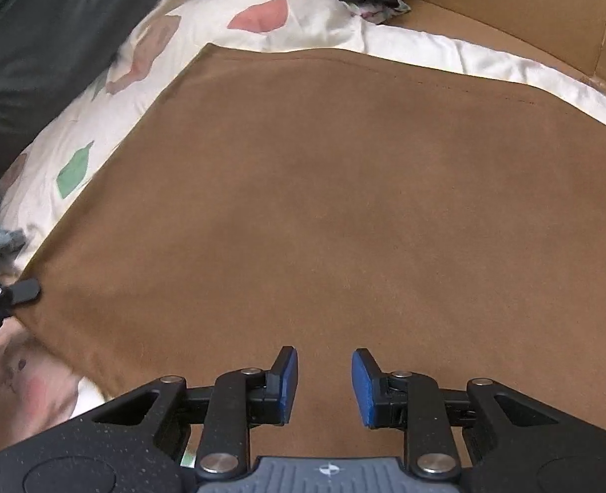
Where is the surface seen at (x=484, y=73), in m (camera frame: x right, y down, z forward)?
(0.174, -0.174, 0.303)

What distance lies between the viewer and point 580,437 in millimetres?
49

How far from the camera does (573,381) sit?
0.473 feet

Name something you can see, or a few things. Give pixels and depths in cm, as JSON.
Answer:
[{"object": "brown cloth", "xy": [384, 209], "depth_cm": 22.7}]

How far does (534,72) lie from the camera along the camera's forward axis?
0.978ft

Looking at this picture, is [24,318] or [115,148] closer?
[24,318]

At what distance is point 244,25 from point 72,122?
0.897 ft

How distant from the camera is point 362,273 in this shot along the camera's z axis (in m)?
0.205

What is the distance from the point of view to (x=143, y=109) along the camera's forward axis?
0.372 metres

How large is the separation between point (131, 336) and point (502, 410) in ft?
0.682

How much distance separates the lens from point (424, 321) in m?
0.184

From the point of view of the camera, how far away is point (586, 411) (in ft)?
0.438

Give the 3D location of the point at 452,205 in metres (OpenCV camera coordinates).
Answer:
(0.094, -0.027, 0.221)

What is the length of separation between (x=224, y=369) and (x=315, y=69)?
27.0 cm

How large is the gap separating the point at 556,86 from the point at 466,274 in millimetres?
259

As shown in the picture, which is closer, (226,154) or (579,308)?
(579,308)

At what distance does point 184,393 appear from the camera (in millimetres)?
86

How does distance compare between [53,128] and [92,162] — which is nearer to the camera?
[92,162]
